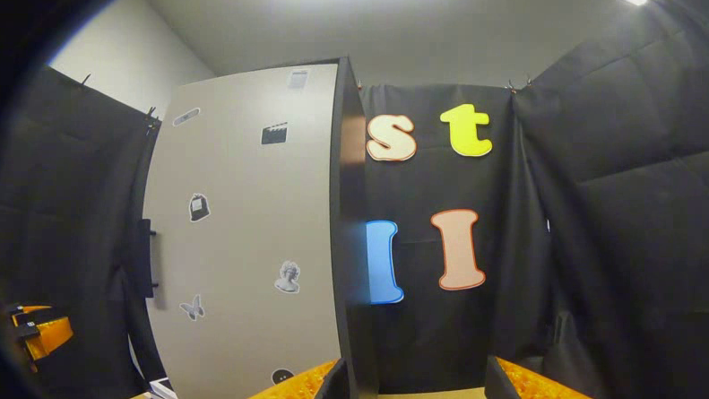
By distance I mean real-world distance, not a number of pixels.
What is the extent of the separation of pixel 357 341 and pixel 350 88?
20.4 centimetres

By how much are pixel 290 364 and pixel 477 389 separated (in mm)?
256

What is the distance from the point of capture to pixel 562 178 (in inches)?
11.23

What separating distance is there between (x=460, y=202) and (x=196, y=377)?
38.3cm

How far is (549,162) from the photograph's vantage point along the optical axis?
315mm

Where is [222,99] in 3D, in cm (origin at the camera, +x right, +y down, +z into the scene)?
(-10.1, -8.6, 18.6)

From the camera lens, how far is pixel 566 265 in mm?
272

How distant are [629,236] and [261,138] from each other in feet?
1.043

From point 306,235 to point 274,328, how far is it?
6.4 centimetres

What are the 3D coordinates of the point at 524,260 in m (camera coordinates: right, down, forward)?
(0.229, 0.089, 0.329)

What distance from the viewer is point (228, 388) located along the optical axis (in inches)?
5.36

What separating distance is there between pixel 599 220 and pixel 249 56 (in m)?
1.541

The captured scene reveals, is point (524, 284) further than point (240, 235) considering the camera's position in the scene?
Yes

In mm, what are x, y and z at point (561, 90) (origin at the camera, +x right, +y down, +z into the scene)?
(259, -183, 286)

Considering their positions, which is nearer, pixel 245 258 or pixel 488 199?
pixel 245 258

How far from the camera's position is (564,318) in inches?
10.27

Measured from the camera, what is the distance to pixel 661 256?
130 mm

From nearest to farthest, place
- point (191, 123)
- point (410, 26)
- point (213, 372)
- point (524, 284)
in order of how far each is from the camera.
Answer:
point (213, 372)
point (191, 123)
point (524, 284)
point (410, 26)

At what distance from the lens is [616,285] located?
0.593ft

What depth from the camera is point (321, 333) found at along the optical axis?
0.142 metres

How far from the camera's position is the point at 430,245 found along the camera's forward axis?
37.0 cm

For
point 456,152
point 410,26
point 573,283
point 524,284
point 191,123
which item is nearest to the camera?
point 191,123

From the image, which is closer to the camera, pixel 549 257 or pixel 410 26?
pixel 549 257
